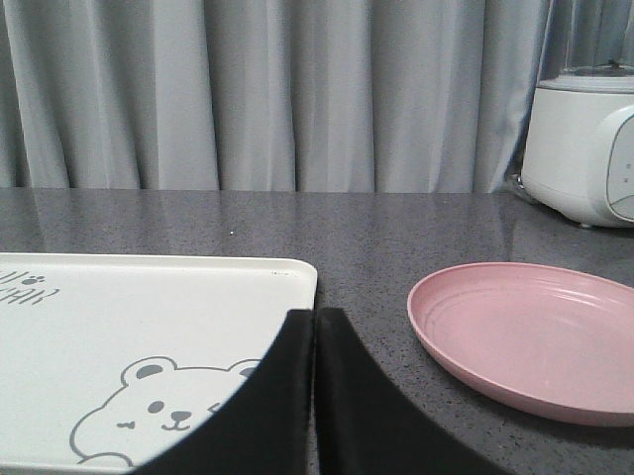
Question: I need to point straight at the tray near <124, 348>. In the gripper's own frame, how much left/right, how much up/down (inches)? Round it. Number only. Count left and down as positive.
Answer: [5, 6]

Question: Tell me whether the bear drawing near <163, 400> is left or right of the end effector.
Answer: left

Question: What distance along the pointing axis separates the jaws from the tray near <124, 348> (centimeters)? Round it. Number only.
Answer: 20

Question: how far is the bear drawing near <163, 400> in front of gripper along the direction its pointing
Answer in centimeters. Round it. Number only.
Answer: 14

